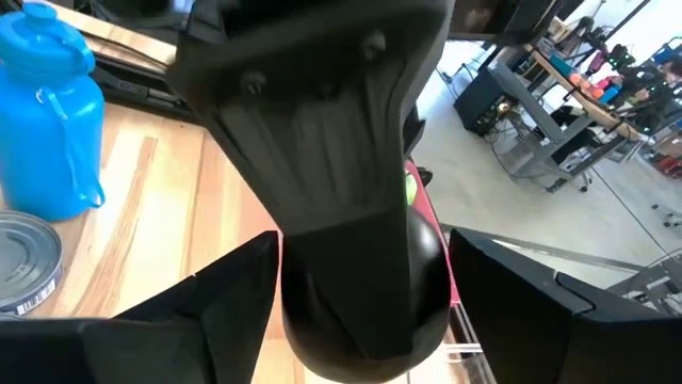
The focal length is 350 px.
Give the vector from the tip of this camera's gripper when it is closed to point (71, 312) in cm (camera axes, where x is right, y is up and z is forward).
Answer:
(-23.5, -8.5, 17.9)

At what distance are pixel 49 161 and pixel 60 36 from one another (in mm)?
101

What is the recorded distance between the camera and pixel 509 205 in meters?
2.764

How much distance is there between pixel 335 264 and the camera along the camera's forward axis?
79mm

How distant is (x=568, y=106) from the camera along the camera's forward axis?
3071 millimetres

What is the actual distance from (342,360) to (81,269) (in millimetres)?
324

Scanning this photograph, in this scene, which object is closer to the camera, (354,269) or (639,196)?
(354,269)

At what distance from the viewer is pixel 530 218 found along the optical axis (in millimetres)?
2783

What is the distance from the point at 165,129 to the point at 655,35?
449.9 cm

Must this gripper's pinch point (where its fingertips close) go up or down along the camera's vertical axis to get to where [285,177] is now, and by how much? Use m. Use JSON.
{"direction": "up", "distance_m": 0.021}

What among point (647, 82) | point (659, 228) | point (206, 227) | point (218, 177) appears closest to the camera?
point (206, 227)

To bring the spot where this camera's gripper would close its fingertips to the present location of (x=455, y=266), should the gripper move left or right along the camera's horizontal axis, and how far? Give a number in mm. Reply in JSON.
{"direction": "right", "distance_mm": 26}

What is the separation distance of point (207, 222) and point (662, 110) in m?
3.851

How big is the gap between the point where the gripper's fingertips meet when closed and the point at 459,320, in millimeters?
433

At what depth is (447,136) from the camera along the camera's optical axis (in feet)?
10.067

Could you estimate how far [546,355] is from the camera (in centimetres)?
6.7

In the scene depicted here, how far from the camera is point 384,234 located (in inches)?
2.99

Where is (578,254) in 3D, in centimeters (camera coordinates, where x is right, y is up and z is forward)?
(192.0, -52.5, 275.7)

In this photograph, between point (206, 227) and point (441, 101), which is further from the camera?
point (441, 101)

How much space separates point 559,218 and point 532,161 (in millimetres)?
558

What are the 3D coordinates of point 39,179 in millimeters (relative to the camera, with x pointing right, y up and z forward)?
(-248, 8, 284)

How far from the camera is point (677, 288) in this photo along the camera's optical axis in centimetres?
231.3

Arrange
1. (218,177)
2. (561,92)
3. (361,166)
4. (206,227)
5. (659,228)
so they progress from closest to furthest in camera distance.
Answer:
(361,166)
(206,227)
(218,177)
(561,92)
(659,228)

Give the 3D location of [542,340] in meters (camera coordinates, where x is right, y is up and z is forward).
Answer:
(0.040, -0.030, 0.067)

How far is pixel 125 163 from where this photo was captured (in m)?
0.404

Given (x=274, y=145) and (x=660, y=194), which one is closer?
(x=274, y=145)

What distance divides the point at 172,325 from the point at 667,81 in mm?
3998
